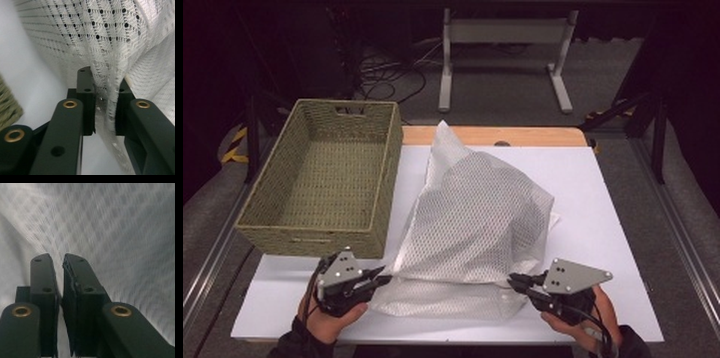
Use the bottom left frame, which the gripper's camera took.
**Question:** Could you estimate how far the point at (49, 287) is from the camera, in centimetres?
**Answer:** 8.1

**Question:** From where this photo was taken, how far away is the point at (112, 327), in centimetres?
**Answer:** 6.4

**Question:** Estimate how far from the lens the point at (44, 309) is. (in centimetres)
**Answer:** 7.8

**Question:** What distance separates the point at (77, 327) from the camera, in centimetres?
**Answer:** 7.8

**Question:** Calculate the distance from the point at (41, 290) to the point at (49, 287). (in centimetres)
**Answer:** 0.3

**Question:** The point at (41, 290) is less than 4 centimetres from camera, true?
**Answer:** No

